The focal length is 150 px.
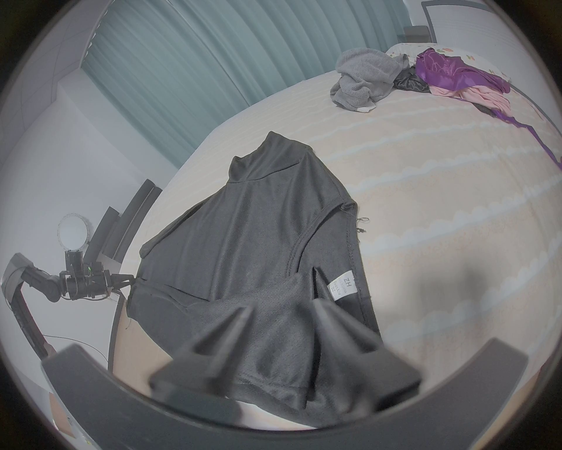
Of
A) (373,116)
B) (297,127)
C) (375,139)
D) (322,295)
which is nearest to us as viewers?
(322,295)

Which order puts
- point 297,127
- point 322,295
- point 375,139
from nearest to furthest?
point 322,295
point 375,139
point 297,127

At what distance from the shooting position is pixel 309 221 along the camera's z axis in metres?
0.169

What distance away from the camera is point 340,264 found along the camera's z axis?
5.15 inches

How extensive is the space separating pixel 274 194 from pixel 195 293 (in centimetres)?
18.9

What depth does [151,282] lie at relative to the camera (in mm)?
274

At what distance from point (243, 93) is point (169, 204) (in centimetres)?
136.2

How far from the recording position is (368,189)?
158 mm

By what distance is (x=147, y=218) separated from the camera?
2.163 feet

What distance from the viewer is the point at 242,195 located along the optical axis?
10.11 inches

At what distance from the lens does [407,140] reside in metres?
0.161

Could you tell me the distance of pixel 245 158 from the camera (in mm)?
333

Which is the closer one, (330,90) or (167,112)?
(330,90)

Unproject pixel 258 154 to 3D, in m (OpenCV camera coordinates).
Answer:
(-0.050, -0.158, 0.320)

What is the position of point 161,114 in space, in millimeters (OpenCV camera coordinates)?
(-1535, -1422, 1354)

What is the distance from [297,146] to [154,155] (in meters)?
2.630

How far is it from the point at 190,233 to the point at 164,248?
0.411ft

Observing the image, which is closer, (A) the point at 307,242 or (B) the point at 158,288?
(A) the point at 307,242

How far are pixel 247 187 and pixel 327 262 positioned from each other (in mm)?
196

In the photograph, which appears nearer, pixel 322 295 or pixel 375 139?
pixel 322 295

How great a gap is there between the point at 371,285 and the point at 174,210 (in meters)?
0.557

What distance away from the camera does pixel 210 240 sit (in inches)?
9.46

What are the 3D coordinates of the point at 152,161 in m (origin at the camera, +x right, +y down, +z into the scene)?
(-1.916, -0.953, 1.745)
